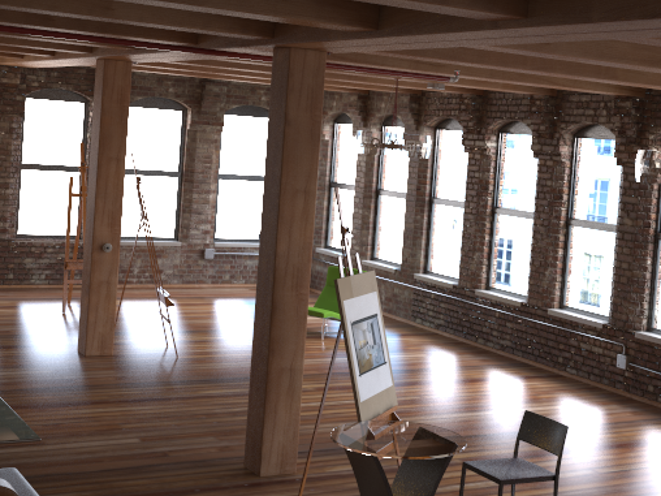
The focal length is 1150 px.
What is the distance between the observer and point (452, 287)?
48.7ft

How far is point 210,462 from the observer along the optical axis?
8.75 metres

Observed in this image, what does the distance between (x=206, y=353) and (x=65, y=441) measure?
12.5ft

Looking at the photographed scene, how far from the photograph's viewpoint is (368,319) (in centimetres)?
786

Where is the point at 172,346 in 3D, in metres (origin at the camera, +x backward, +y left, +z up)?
(-13.12, 1.74, -1.09)

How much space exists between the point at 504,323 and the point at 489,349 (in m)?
0.42

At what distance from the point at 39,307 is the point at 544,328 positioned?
647 cm

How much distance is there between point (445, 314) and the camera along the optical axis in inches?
590

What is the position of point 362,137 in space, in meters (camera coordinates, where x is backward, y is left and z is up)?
(-11.87, -0.33, 1.14)

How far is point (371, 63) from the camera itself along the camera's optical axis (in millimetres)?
10113

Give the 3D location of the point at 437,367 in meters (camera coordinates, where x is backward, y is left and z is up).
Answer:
(-12.82, -1.19, -1.33)

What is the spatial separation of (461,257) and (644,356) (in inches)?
139

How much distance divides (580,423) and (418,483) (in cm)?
476

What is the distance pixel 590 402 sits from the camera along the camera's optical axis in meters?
11.5

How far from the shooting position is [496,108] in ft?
45.8

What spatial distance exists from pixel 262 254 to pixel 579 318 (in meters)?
5.28

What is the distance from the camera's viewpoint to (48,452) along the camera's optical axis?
881cm

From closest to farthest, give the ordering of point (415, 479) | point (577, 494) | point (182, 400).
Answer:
point (415, 479) → point (577, 494) → point (182, 400)

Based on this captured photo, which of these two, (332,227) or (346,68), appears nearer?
(346,68)

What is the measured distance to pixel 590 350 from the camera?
12438mm

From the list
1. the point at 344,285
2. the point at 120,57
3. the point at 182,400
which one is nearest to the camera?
the point at 344,285

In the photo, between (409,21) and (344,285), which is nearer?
(409,21)

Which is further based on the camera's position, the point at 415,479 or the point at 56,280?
the point at 56,280
